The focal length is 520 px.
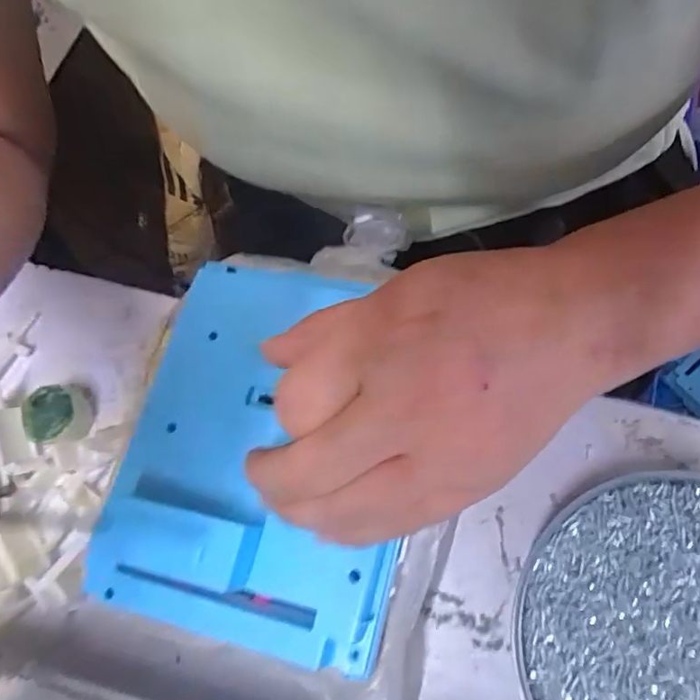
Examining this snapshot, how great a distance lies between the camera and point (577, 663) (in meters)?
0.21

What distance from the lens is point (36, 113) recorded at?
1.005 feet

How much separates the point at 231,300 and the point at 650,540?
0.730ft

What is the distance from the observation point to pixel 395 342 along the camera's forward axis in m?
0.15

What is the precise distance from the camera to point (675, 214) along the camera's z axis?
0.18 metres

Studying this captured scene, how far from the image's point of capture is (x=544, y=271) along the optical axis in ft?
0.56

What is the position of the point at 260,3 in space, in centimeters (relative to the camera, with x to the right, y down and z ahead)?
(-2.8, -11.6, 18.6)

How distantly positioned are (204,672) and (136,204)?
0.66 metres

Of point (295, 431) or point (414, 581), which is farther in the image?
point (414, 581)

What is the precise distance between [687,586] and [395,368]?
0.17m

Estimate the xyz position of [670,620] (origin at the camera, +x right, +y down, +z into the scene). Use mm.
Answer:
(138, 117, 203)

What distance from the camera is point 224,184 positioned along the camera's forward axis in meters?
0.71

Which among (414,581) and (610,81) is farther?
(414,581)

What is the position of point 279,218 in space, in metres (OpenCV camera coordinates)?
(-0.089, -0.173, 0.724)

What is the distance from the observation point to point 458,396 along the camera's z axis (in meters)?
0.15

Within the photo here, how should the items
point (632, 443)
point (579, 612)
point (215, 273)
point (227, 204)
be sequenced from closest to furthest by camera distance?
point (579, 612) → point (632, 443) → point (215, 273) → point (227, 204)

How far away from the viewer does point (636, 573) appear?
0.21 m

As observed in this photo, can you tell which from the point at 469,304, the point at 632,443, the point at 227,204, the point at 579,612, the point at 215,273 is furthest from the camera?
the point at 227,204

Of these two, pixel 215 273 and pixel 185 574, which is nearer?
pixel 185 574

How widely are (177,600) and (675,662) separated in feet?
0.68

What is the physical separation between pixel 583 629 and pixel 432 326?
0.16 metres

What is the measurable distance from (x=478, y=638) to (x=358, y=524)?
0.356 ft

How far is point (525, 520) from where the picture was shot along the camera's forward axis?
0.24 metres
